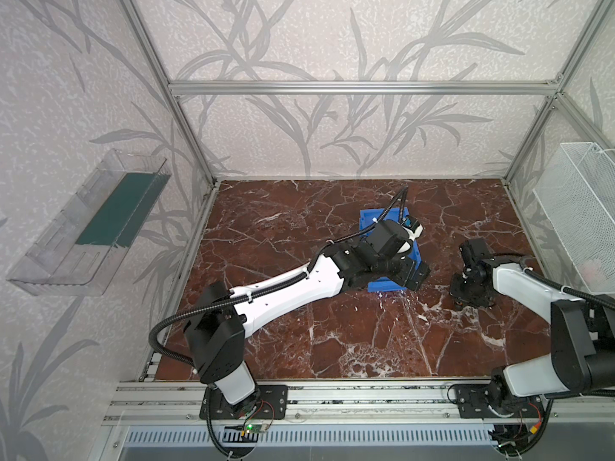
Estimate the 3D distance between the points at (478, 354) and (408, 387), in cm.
20.8
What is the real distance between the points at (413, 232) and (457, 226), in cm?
46.7
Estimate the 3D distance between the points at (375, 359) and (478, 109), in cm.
85.0
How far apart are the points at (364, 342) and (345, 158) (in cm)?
66.5
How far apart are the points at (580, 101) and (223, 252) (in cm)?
118.5
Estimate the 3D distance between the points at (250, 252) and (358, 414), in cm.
56.0
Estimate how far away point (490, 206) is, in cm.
115.6
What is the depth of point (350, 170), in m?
1.253
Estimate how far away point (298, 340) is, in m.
0.850
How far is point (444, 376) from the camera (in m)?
0.796
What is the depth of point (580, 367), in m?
0.436
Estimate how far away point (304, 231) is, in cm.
108.3
